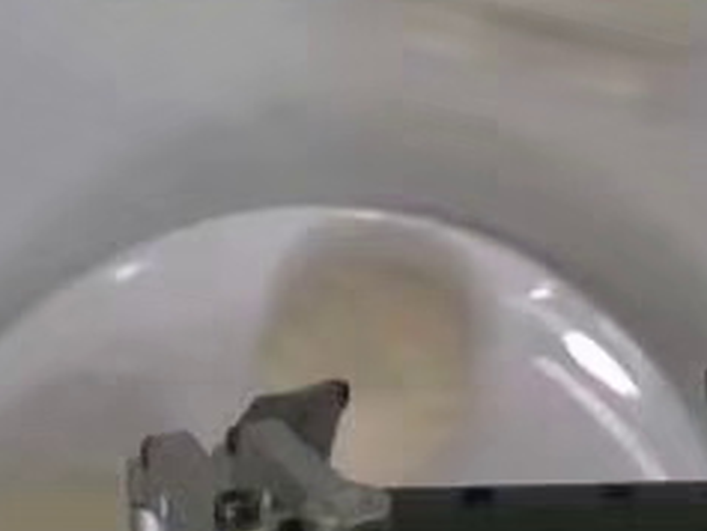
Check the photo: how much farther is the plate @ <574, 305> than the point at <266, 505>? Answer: 19.5 cm
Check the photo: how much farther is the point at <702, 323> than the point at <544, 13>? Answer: 18.1 cm
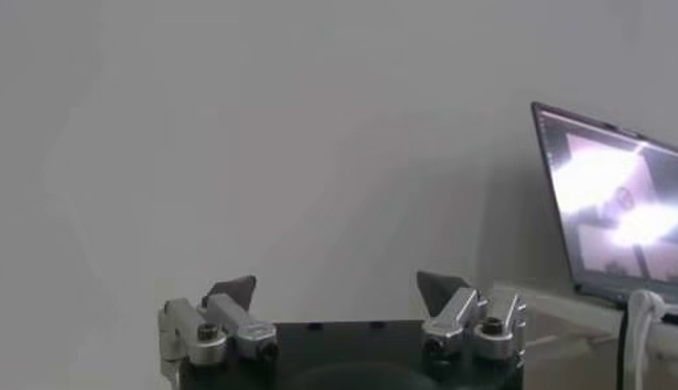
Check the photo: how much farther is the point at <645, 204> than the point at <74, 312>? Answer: 11.8 cm
